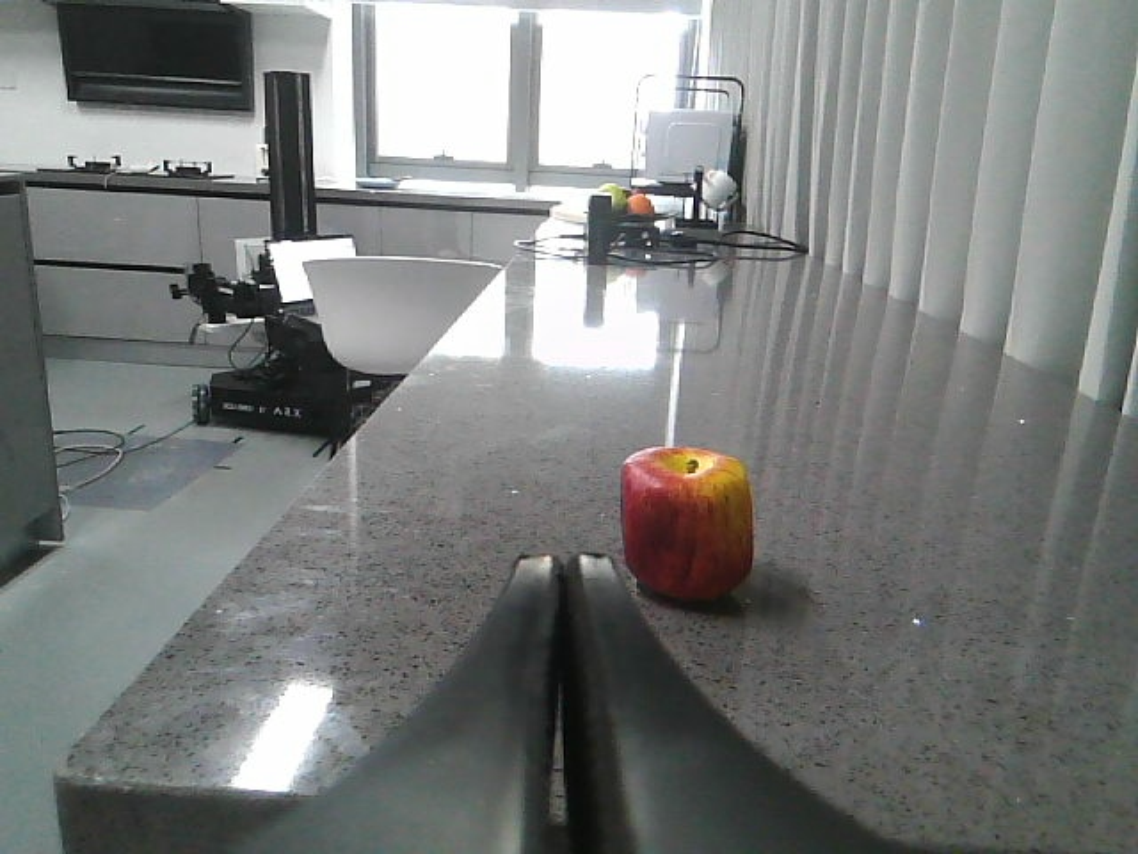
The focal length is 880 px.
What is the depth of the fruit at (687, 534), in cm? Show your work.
Real span ≈ 7.6 cm
Edge pixels: (687, 447), (687, 600)
Apparent span = 600 − 447 = 153 px
Distance = focal length × real span / apparent span = 880 × 7.6 / 153 = 43.7 cm
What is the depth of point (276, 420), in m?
3.30
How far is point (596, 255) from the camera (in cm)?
178.7
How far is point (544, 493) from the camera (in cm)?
55.2
